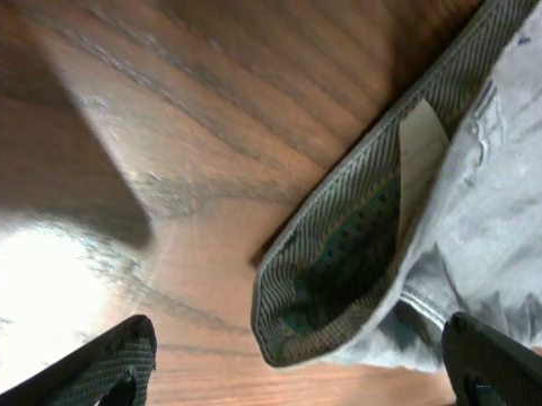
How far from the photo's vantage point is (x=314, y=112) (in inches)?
4.25

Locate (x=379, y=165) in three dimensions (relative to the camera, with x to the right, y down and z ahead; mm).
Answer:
(38, -13, 124)

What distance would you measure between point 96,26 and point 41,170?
0.114ft

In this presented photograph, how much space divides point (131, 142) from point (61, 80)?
19 mm

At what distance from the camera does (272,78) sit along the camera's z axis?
96mm

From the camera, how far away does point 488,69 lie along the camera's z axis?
11.7 centimetres

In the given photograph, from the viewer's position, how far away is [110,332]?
0.268 ft

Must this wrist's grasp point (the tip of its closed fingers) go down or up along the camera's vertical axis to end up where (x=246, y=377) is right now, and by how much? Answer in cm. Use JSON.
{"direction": "down", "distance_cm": 5.1}

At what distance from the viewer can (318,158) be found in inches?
4.67

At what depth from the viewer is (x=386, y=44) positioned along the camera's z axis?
10.4cm

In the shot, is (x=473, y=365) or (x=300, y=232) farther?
(x=300, y=232)

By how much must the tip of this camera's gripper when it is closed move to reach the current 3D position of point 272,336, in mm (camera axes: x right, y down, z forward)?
(-6, 12, 31)

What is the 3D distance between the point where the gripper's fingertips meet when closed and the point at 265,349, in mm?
32

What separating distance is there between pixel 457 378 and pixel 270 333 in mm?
61

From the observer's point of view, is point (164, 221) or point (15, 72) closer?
point (15, 72)

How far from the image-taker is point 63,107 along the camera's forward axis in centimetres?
8.1

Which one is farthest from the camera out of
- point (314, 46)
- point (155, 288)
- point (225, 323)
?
point (225, 323)

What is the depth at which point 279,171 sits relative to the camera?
0.115 meters

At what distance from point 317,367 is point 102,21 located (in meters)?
0.195

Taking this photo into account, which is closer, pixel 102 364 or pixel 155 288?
pixel 102 364

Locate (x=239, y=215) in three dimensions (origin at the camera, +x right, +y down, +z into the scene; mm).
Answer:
(-10, 4, 119)

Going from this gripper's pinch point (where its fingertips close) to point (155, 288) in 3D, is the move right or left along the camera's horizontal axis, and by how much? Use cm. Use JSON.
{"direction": "left", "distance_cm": 4.4}

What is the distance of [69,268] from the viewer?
0.343 ft

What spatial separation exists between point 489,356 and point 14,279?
115mm

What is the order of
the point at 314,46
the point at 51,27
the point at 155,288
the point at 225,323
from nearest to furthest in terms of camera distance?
the point at 51,27
the point at 314,46
the point at 155,288
the point at 225,323

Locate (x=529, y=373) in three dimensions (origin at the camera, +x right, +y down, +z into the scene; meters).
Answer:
(0.045, 0.030, 0.059)

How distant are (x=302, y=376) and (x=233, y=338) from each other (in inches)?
2.86
